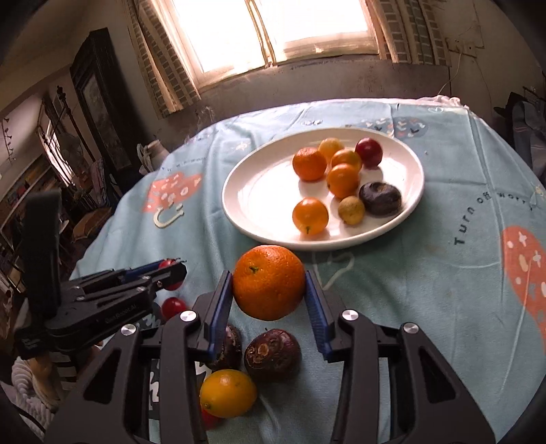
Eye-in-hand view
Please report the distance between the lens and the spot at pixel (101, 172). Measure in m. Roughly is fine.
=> The camera is 1.41 m from the spot at pixel (101, 172).
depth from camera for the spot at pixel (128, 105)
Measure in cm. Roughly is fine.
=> That's 114 cm.
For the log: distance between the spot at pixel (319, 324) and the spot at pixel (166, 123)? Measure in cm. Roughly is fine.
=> About 163 cm.
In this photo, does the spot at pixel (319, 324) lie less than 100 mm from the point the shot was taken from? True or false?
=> true
